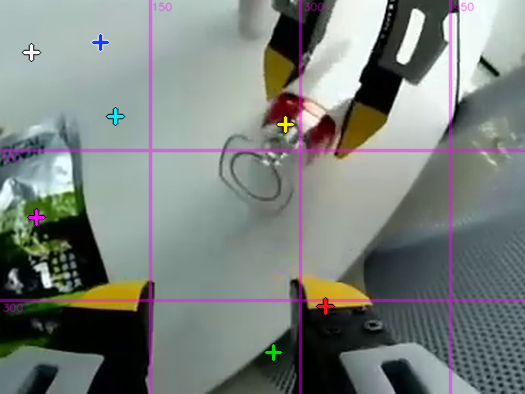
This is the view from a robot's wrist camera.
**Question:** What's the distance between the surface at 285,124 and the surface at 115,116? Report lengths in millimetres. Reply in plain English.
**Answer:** The distance is about 127 mm.

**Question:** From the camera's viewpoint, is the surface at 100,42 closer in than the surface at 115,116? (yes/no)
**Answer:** no

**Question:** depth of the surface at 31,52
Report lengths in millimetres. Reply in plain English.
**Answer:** Looks like 210 mm.

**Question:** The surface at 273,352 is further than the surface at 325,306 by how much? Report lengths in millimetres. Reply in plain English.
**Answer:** 65 mm more distance.

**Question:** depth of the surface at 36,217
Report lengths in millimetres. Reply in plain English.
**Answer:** Maybe 154 mm.

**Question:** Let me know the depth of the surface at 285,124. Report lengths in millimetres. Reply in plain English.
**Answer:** Roughly 152 mm.

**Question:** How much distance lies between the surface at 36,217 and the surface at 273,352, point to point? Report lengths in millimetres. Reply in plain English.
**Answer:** ~161 mm

